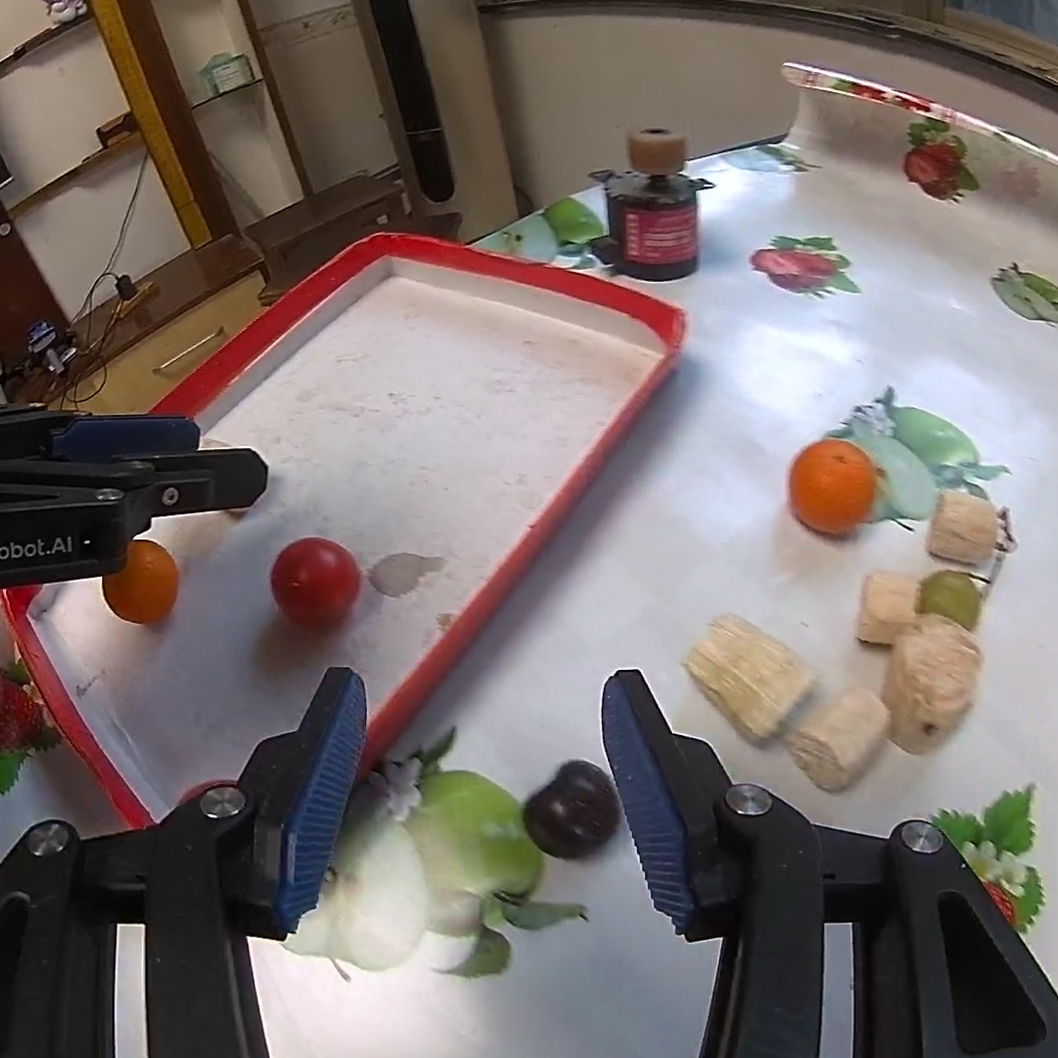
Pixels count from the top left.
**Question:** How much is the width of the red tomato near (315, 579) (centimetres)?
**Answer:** 3.2

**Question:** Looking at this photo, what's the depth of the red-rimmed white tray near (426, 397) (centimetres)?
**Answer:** 29.2

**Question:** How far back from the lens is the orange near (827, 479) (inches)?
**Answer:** 7.8

